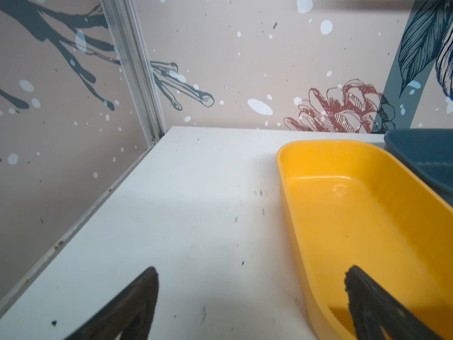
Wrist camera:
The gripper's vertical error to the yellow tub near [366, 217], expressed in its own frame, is 9 cm down.
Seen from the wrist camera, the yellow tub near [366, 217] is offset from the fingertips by 16 cm to the right.
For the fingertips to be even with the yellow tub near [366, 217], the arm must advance 14 cm.
